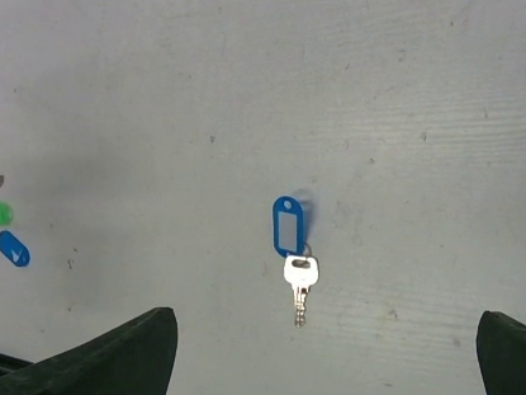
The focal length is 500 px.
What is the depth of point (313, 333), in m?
0.36
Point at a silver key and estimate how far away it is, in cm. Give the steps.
Location: (301, 269)
Endpoints: (301, 257), (301, 325)
Span in pixels = 325 - 257 = 68 px
True span ≈ 5.0 cm
Depth = focal length * true span / span in pixels = 500 * 5.0 / 68 = 36.8 cm
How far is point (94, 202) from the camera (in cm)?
44.0
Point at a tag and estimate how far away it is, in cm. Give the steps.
Location: (289, 212)
Endpoints: (287, 195), (291, 254)
Span in pixels = sqrt((291 - 287)^2 + (254 - 195)^2) = 59 px
True span ≈ 4.3 cm
Depth = focal length * true span / span in pixels = 500 * 4.3 / 59 = 36.4 cm
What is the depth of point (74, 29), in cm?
43.0
